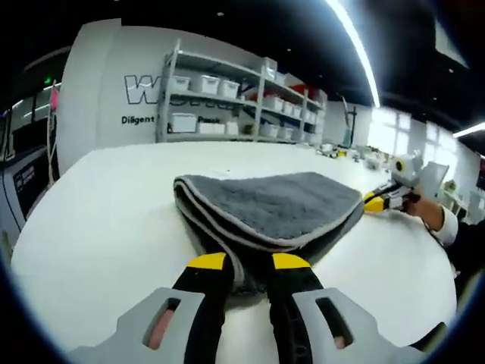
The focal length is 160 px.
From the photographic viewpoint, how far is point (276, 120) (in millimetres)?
3806

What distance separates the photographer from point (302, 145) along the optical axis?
4.467ft

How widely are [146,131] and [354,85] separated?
5329 millimetres

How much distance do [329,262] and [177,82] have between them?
2.289 metres

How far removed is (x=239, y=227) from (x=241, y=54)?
141.75 inches

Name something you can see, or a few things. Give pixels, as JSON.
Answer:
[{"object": "folded grey microfibre towel", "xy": [277, 208]}, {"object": "white bench", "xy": [98, 212]}]

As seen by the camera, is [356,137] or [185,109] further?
[356,137]

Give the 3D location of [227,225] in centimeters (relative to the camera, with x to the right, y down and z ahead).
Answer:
(-1.4, 3.4, 12.3)

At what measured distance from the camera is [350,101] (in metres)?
4.693

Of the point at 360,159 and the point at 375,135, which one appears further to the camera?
the point at 375,135

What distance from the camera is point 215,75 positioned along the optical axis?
236.1 cm

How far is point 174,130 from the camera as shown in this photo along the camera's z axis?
2.006 metres

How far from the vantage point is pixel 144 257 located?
0.122m

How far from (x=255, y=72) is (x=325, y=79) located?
277.7 centimetres

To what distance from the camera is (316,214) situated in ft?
0.579

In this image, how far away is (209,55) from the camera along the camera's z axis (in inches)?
86.38

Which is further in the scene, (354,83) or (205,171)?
(354,83)

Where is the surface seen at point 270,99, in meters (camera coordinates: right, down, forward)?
(0.480, -1.587, 2.834)
